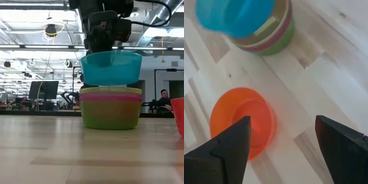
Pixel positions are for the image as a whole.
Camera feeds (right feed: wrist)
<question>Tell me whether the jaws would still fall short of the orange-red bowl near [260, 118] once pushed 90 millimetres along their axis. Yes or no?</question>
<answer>yes</answer>
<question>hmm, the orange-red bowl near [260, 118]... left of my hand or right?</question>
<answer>left</answer>
